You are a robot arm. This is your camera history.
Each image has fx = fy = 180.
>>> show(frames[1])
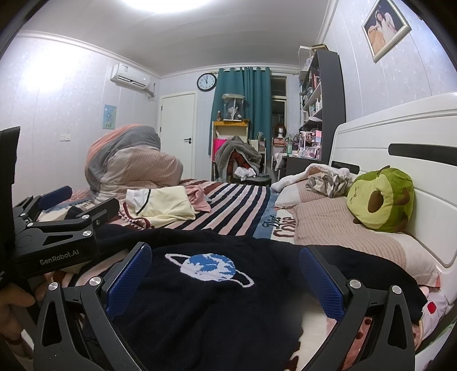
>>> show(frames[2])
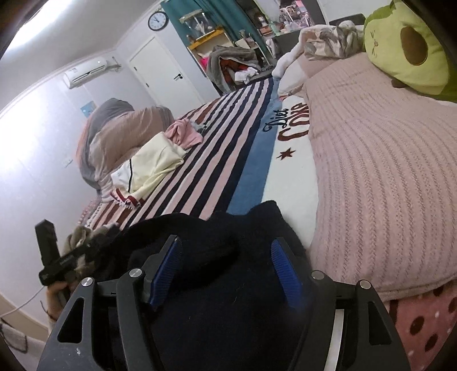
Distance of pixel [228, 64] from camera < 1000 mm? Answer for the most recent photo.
No
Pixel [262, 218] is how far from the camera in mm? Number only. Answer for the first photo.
805
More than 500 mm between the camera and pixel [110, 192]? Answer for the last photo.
Yes
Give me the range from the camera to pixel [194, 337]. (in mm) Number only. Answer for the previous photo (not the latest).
217
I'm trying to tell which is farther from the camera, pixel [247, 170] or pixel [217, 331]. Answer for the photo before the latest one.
pixel [247, 170]
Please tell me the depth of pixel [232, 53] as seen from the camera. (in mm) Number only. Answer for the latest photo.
1428
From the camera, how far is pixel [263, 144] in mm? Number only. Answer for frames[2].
421
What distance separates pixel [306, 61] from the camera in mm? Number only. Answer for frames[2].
483
